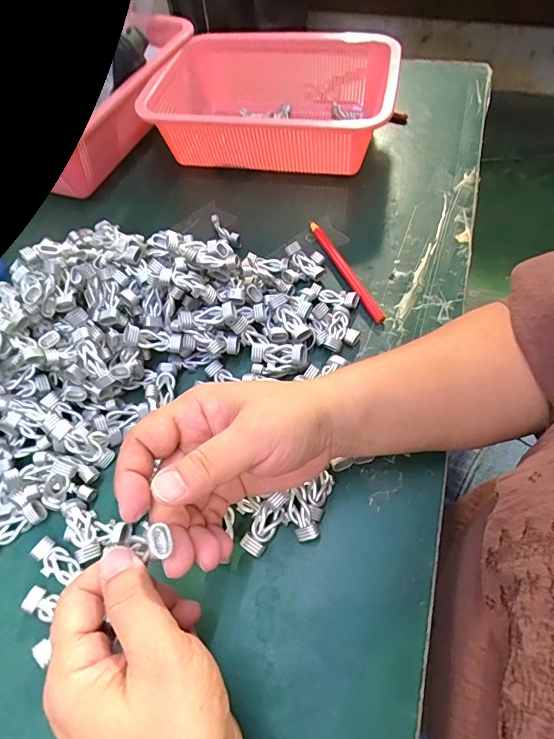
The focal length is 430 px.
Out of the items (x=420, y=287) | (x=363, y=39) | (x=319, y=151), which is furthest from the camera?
(x=363, y=39)

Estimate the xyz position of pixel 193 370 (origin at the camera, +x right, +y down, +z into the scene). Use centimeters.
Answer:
(-6.9, 0.1, 35.7)

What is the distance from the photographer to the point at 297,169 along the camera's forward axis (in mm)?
478

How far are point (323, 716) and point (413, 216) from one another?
409 mm

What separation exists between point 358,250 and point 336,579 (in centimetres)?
29.1

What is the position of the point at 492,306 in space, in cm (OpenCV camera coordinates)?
(15.2, -4.4, 30.3)

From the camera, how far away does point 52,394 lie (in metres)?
0.327

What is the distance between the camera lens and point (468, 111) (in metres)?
0.516

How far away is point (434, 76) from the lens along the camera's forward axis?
564mm

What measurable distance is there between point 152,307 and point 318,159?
0.245 meters

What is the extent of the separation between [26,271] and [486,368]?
0.343 m

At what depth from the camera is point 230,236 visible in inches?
16.68

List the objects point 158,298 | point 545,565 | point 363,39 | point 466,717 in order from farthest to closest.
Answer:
point 363,39
point 158,298
point 466,717
point 545,565

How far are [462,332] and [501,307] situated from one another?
39 millimetres

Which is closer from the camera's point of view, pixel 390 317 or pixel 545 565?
pixel 545 565

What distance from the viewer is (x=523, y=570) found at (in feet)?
0.653

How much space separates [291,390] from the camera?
230 mm

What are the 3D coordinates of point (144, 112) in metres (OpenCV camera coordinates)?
(-0.136, -0.265, 0.444)

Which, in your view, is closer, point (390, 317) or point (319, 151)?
point (390, 317)

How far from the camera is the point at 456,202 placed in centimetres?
44.1

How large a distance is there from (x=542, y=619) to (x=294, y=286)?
0.292 meters

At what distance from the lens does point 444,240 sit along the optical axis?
16.39 inches

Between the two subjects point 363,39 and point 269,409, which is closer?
point 269,409
